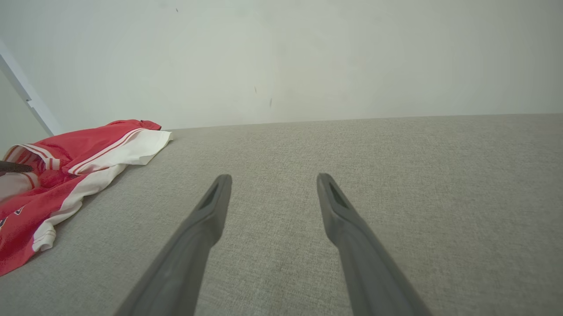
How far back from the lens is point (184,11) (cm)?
47.8
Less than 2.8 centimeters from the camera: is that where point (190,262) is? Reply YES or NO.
NO
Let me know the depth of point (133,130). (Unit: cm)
40.0
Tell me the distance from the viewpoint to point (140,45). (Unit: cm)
55.9
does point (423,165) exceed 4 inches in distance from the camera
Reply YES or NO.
YES
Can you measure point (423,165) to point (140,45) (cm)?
70.4
